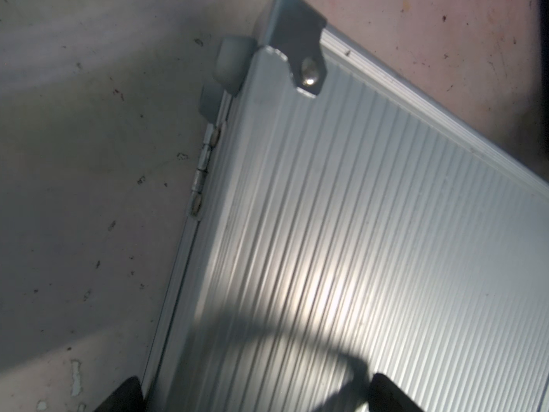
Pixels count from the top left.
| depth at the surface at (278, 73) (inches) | 3.1 |
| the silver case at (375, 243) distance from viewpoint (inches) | 3.7 |
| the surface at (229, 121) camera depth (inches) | 3.2 |
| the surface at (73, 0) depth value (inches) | 3.8 |
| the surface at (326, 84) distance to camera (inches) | 3.3 |
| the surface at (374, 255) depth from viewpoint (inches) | 3.7 |
